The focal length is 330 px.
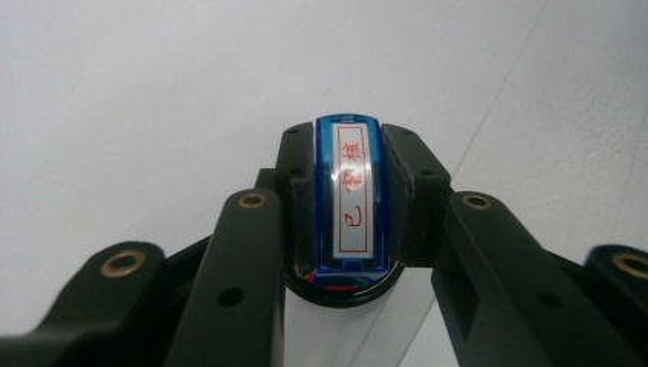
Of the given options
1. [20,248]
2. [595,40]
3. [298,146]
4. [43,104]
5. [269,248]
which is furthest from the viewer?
[595,40]

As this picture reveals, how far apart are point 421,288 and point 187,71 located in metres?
0.17

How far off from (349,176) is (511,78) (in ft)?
0.60

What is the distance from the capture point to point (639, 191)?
0.20 meters

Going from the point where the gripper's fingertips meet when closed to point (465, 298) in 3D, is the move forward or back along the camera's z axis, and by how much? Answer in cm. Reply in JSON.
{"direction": "back", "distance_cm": 3.3}

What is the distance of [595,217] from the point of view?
0.19 metres

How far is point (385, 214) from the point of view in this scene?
94mm

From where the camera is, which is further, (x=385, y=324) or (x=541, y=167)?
(x=541, y=167)

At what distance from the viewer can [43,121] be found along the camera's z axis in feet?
0.55

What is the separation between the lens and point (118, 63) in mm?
185

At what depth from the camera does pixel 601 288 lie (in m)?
0.06

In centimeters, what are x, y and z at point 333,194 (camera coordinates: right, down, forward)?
(0.3, 0.3, 9.3)

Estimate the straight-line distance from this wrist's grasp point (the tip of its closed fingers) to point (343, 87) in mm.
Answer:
105

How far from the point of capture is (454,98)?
206mm

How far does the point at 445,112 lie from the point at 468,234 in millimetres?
149

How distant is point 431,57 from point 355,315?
0.548 feet

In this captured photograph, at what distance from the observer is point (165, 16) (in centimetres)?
20.1

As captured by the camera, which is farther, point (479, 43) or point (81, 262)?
point (479, 43)

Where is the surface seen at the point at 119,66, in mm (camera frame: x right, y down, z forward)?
(-114, -66, 184)

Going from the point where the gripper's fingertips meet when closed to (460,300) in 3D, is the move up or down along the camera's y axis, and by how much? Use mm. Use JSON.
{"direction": "down", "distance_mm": 31}

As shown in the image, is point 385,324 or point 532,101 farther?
point 532,101

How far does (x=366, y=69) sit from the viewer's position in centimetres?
20.6

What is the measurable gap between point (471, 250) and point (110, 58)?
20.8 cm

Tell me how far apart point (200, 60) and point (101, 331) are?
177 millimetres

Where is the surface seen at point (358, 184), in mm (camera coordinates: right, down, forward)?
(10, 0, 93)

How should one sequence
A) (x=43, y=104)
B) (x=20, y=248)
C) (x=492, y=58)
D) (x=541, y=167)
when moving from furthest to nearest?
(x=492, y=58) → (x=541, y=167) → (x=43, y=104) → (x=20, y=248)

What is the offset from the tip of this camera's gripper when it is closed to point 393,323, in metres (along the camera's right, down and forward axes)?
(0.027, 0.069, 0.044)
